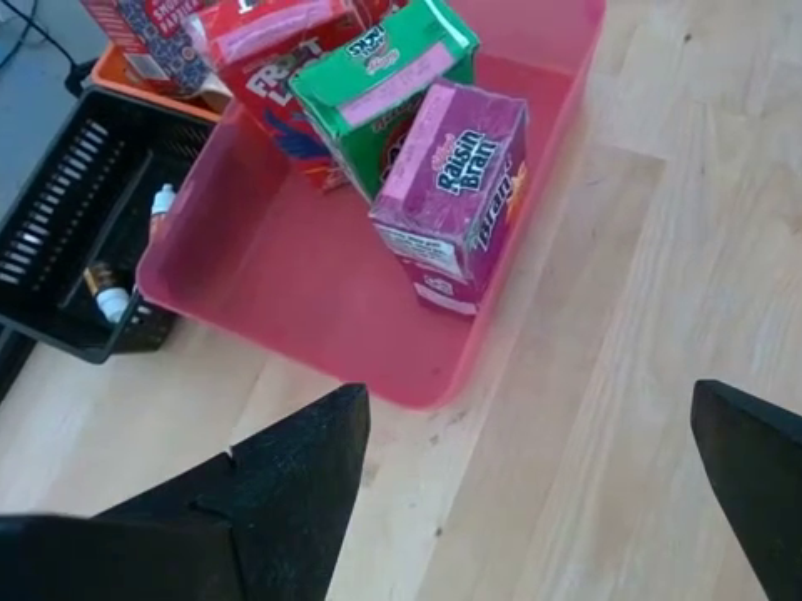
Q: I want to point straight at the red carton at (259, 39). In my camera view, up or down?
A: up
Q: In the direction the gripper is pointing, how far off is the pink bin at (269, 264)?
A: 24.3 centimeters
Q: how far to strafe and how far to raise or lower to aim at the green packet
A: 6.1 centimeters to the left, 6.4 centimeters up
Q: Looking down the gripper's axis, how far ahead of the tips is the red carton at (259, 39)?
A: 17.3 centimeters
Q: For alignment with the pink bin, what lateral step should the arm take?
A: 14.6 centimeters to the left
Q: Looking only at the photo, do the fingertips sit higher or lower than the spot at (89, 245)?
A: lower
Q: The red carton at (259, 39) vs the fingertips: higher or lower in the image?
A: higher
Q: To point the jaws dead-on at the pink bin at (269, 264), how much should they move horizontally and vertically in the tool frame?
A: 14.6 centimeters to the left, 3.9 centimeters down
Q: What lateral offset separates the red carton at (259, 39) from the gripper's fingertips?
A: 10.9 centimeters to the left
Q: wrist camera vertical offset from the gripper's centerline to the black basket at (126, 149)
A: 3.1 centimeters up
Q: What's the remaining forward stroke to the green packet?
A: 15.3 centimeters
